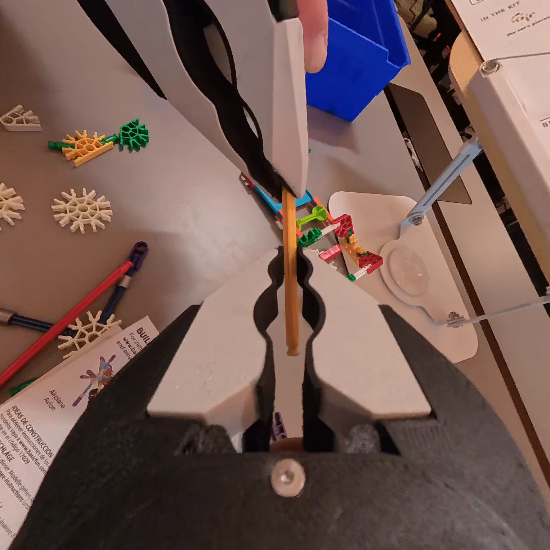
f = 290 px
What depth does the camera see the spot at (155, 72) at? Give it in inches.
5 inches.
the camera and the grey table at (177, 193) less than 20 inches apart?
Yes.
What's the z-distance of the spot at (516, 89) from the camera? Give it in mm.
211 millimetres.
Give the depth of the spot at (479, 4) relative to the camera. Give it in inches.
10 inches.
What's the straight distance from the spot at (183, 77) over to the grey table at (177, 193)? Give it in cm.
17 centimetres.
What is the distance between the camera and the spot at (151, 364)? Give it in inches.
3 inches.
